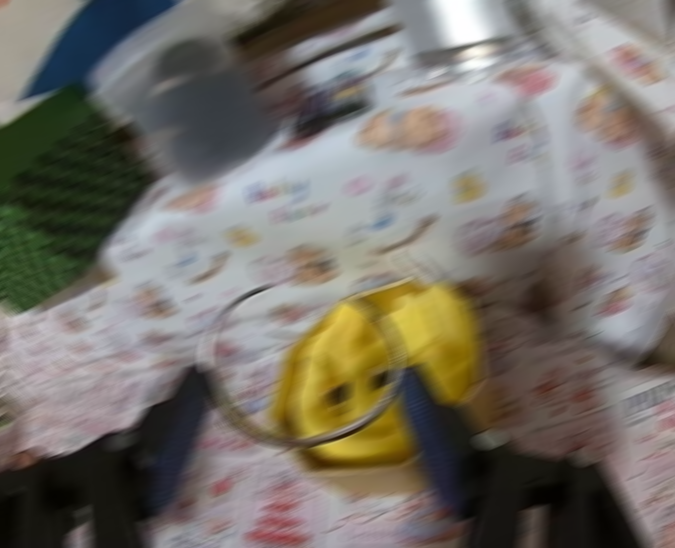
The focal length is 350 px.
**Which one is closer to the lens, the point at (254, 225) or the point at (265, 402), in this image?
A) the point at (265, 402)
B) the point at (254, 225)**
B

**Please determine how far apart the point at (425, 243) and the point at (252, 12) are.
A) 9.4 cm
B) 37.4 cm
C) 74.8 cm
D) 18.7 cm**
D

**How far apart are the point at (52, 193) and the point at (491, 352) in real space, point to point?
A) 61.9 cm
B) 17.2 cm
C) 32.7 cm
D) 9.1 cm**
C

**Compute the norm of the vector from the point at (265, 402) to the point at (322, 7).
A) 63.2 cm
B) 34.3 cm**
B

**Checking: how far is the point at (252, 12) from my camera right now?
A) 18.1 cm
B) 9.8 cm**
A

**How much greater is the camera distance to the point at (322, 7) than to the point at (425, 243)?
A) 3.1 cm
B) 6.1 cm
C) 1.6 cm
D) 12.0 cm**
B

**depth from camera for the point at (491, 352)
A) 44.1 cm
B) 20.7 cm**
B

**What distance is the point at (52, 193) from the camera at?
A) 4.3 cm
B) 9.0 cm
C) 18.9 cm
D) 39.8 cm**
C

